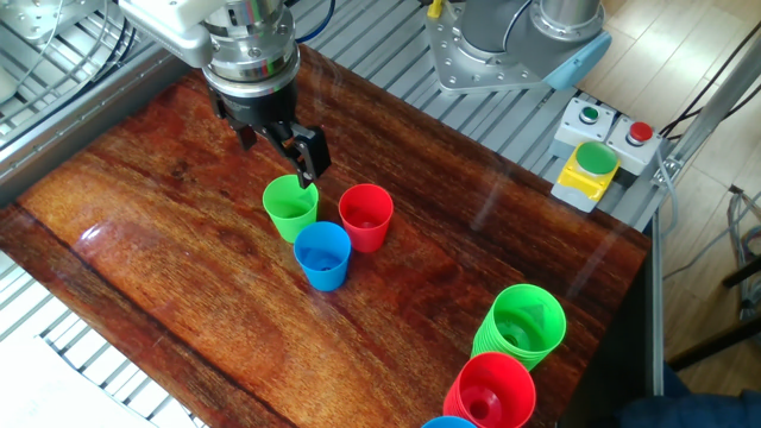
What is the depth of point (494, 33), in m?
0.938
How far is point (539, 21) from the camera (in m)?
0.840
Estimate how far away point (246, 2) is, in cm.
42.4
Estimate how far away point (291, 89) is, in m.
0.526
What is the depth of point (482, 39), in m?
0.976
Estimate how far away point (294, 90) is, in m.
0.535
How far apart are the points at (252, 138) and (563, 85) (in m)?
0.519
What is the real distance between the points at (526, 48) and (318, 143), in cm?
49.8
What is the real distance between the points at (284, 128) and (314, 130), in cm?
3.0
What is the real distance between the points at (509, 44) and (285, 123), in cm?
52.6
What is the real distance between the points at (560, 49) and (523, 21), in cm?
8.4
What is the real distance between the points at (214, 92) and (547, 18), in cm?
51.7
